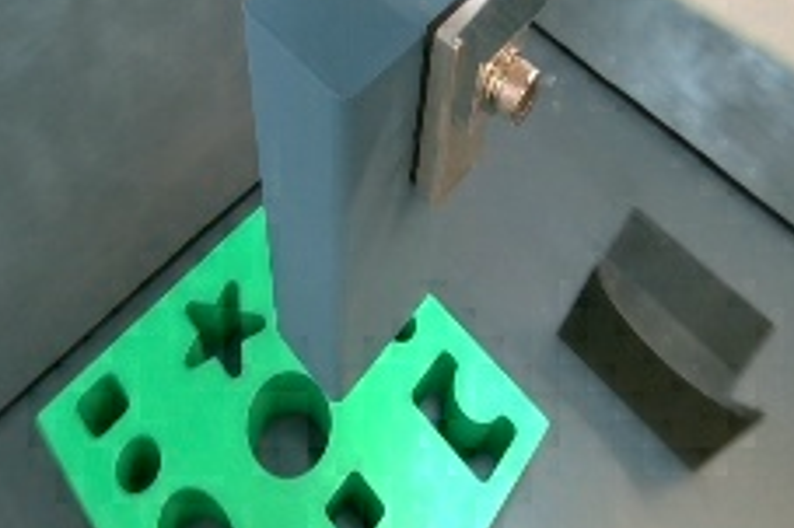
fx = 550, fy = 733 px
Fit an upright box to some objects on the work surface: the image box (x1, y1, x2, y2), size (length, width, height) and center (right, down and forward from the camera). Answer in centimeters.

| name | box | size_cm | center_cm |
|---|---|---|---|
| black curved block | [560, 213, 773, 469] | [11.5, 10.8, 6.2] | [20.4, 2.5, 42.8] |

